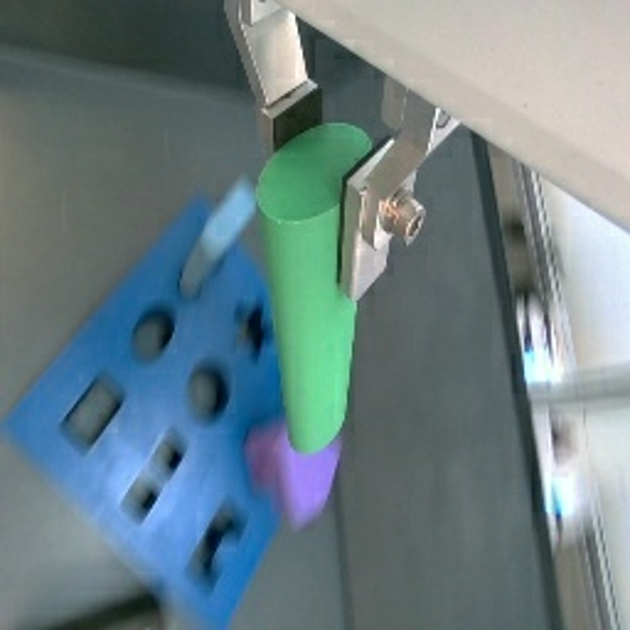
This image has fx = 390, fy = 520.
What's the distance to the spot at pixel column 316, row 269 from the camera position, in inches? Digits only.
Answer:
5.3
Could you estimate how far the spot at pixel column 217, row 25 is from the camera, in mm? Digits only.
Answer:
415
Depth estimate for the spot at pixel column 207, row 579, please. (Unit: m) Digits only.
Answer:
0.354
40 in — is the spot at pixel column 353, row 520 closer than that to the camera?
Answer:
Yes
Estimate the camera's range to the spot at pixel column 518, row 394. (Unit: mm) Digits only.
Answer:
405
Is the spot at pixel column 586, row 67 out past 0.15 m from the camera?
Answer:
No
